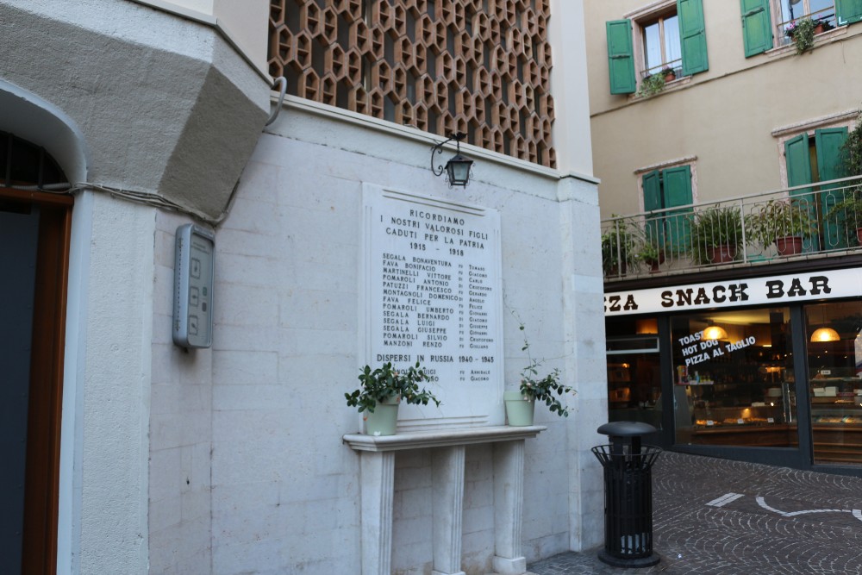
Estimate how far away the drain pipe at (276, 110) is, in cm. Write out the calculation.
Edge pixels: (280, 76), (270, 125)
Physical span ≈ 37.5 cm
Span in the image = sqrt((280 - 270)^2 + (125 - 76)^2) = 50 px
Focal length ≈ 740 px
Depth = focal length * physical span / span in the image = 740 * 37.5 / 50 = 555.0 cm
